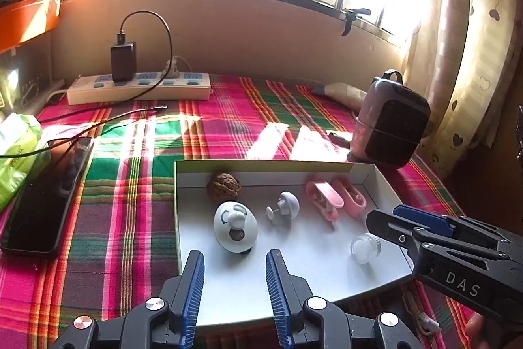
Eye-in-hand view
Operator: Of the dark phone or the power strip, which one would someone be wrong to call the one on the left in this photo?
Robot: the power strip
Operator: Does a leftward nudge carry the dark phone away from the centre or toward the centre of the image?
Robot: away from the centre
Operator: Comparing closeness to the camera, which of these claims is accurate: the power strip is nearer or the pink clip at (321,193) is nearer?
Robot: the pink clip is nearer
Operator: If the camera's near clipping plane were pushed steadily outward, which of the dark phone or the power strip would get clipped first?
Robot: the dark phone
Operator: Which is nearer to bumping into the bottom border of the picture: the power strip or the pink clip?
Robot: the pink clip
Operator: If a pointer moved straight across the picture from left to right, would it pass the pink clip before the power strip?
Robot: no
